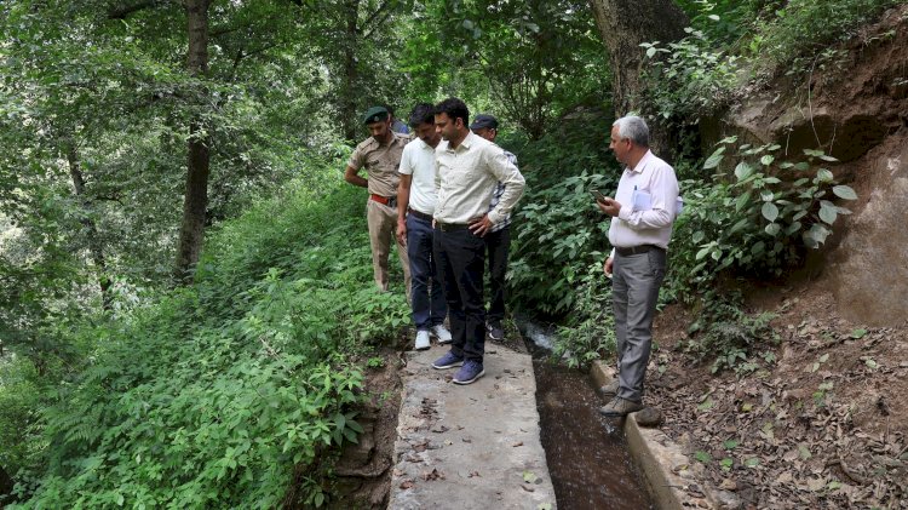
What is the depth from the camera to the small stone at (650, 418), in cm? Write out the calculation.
Edges: (634, 417), (663, 417)
Actual span parallel to the image plane ≈ 19.9 cm
Span in pixels = 663 − 634 = 29 px
Focal length ≈ 580 px
Depth = focal length × actual span ÷ span in pixels = 580 × 19.9 ÷ 29 = 398.0 cm
